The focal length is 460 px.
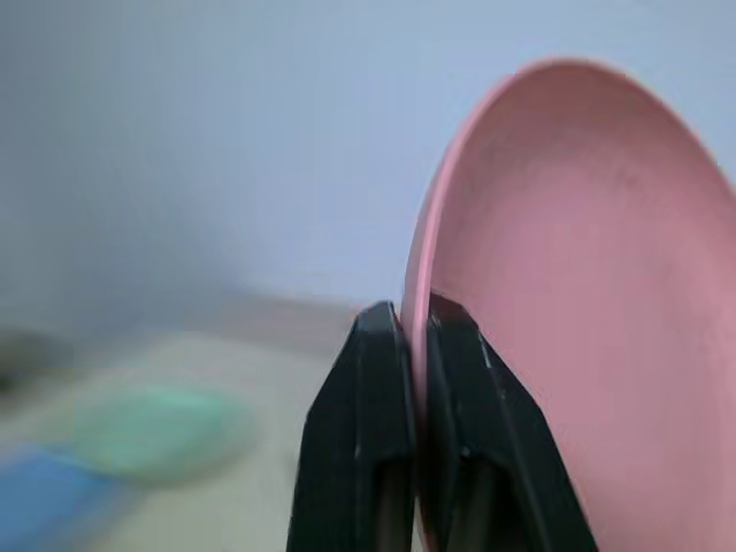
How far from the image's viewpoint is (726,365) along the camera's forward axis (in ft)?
0.569

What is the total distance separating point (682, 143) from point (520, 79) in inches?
3.81

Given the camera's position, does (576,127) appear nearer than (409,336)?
No

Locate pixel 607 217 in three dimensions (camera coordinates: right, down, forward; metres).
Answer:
(0.087, -0.020, 0.159)

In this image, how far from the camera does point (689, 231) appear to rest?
179mm

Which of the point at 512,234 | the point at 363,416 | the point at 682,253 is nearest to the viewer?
the point at 363,416

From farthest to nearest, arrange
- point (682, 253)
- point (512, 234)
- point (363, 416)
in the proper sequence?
point (682, 253) → point (512, 234) → point (363, 416)

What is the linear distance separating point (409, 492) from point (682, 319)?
0.541 feet

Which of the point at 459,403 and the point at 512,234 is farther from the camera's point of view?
the point at 512,234

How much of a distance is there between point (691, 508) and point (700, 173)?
0.396 feet

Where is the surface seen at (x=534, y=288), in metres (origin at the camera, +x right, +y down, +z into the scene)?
(0.050, 0.004, 0.132)

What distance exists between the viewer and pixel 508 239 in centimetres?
12.8

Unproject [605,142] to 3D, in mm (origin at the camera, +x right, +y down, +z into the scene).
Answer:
(85, -47, 157)

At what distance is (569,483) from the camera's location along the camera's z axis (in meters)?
0.059

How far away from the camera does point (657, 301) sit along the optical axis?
171 mm

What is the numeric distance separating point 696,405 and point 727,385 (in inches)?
0.74

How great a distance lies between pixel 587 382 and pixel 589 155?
0.250 feet

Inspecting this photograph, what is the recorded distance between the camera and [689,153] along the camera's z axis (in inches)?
6.69

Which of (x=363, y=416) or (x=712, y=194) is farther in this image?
(x=712, y=194)

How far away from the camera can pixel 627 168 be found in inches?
6.51

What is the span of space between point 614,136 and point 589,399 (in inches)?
3.58

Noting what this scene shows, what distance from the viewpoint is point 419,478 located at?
70mm

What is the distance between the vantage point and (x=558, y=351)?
0.135 metres
